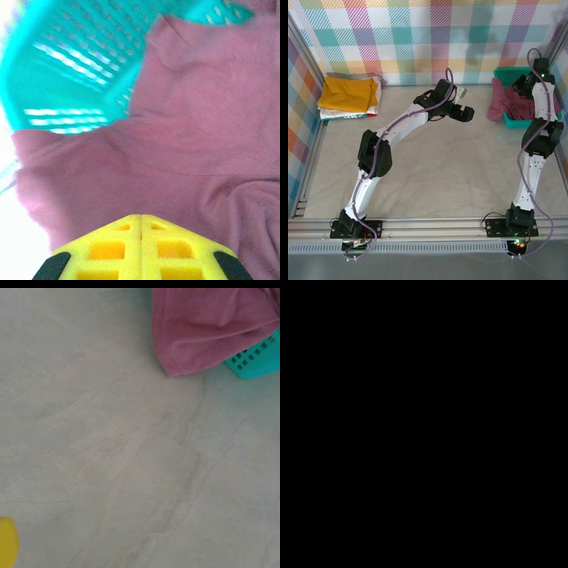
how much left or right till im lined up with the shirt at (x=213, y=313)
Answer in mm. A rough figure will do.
right 53mm
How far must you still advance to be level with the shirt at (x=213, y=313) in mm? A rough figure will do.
195mm
